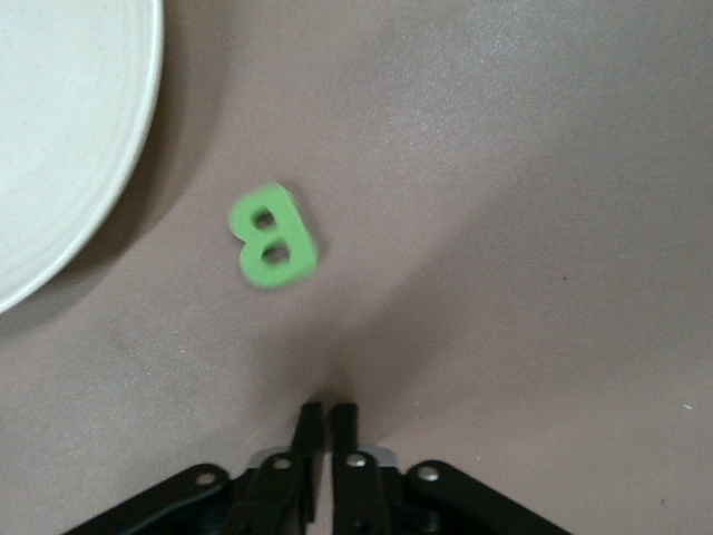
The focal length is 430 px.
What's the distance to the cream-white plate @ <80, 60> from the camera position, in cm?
14.0 centimeters
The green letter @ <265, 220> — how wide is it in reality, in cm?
2.3 centimeters
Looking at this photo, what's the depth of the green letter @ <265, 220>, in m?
0.149 meters
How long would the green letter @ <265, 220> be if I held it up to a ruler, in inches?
1.3 inches
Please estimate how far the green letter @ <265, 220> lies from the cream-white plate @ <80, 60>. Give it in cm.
7.9 centimeters
